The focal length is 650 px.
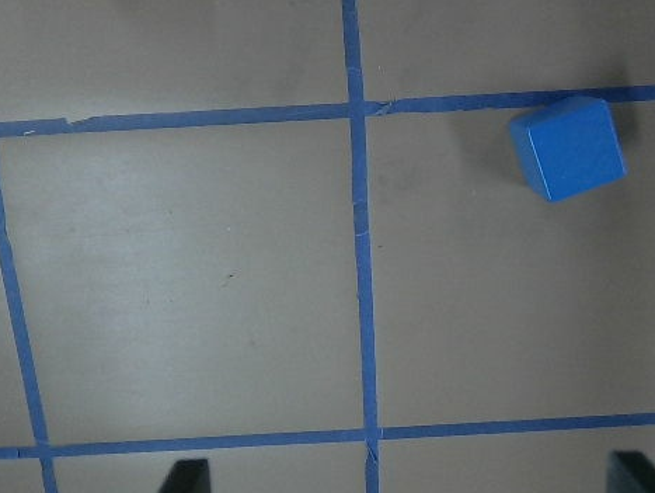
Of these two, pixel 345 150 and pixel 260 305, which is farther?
pixel 260 305

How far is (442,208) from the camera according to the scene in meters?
0.44

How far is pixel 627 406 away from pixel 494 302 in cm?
13.3

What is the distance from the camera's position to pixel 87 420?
1.597 feet

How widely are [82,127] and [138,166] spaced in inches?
1.69

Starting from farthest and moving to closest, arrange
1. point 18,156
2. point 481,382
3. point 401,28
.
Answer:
point 481,382
point 18,156
point 401,28

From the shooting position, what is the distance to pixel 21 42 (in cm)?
41.7

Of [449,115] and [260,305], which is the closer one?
[449,115]

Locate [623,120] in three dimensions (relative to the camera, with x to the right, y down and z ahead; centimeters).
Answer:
(19.4, -8.3, 41.7)

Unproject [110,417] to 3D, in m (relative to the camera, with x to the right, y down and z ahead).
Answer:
(-0.159, 0.125, 0.486)

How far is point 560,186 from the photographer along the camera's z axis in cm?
37.8

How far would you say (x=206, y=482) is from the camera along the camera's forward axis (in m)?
0.15

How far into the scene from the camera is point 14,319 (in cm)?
46.6

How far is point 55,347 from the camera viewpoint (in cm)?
47.2

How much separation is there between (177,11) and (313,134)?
11.3 centimetres

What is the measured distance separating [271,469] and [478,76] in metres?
0.32

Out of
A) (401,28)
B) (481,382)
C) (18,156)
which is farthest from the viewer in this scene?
(481,382)

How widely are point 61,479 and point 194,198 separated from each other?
242 mm

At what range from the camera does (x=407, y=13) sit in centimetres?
40.4

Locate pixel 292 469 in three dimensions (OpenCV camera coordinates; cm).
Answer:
(-2.6, 16.9, 49.6)

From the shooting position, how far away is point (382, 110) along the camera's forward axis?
421 millimetres

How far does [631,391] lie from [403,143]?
0.25 metres

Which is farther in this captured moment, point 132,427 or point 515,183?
point 132,427
